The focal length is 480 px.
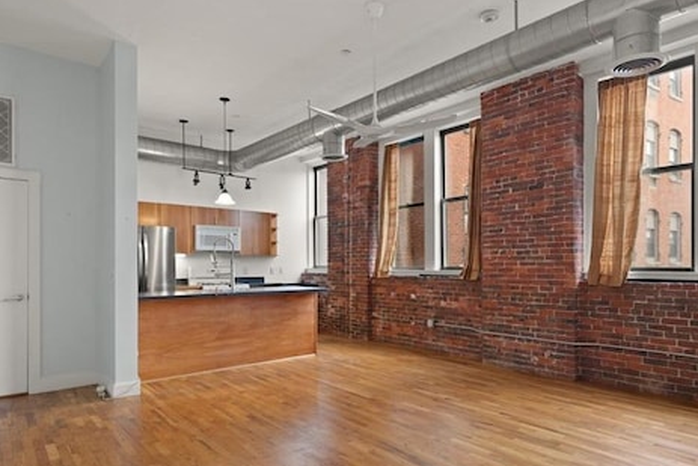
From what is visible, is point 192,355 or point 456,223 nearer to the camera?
point 192,355

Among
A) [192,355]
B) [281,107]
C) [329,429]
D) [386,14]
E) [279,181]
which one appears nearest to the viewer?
[329,429]

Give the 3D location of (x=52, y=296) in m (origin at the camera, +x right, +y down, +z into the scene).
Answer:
(-3.01, 0.65, 4.86)

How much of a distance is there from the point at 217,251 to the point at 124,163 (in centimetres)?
430

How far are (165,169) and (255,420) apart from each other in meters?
6.11

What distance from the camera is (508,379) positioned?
516cm

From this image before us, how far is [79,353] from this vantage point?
16.3ft

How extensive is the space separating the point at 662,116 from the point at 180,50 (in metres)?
4.87

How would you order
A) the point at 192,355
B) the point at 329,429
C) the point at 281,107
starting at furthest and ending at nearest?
the point at 281,107 > the point at 192,355 > the point at 329,429

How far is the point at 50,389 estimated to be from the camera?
4.75 metres

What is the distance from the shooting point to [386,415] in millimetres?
3923

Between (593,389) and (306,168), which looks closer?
(593,389)

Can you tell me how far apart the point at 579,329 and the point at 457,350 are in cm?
173

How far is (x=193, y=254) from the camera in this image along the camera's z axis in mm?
8881

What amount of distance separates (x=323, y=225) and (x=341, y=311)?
2545 millimetres

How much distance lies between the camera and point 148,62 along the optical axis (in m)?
5.35

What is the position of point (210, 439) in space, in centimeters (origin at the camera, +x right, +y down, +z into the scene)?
(-100, 149, 339)

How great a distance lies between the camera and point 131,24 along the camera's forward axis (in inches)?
178

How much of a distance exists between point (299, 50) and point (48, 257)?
10.8 ft

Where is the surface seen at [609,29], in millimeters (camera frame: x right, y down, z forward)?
(1924, -1490, 3690)

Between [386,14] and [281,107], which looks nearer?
[386,14]

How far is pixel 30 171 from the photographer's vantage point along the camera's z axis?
4.84 metres

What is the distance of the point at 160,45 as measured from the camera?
4.96m
